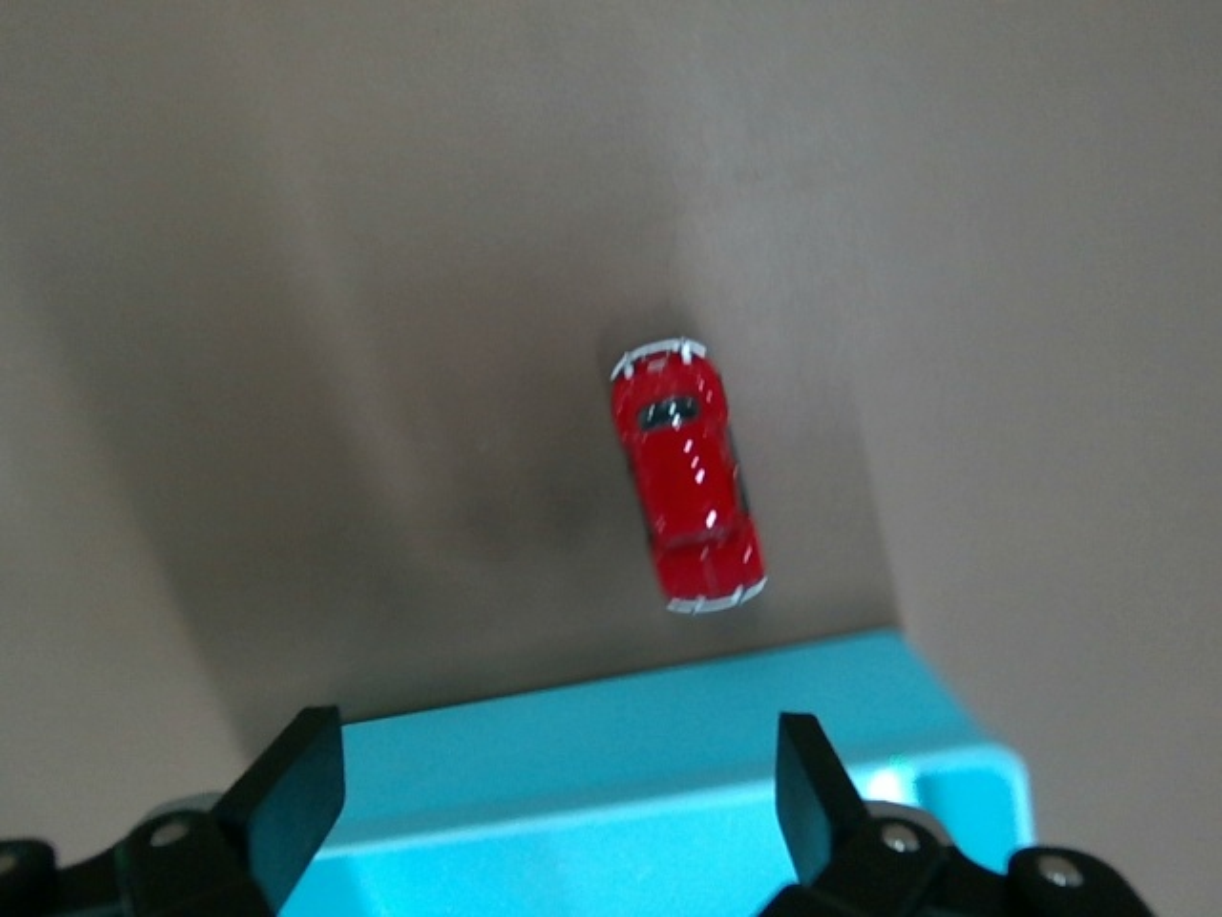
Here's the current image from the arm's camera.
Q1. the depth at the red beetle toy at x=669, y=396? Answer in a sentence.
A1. The red beetle toy at x=669, y=396 is at a depth of 0.284 m.

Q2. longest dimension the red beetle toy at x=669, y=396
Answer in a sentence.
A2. In real life, the red beetle toy at x=669, y=396 is about 0.115 m long.

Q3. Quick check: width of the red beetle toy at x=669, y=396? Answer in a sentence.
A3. To fit around the red beetle toy at x=669, y=396, the fingers should spread 0.041 m.

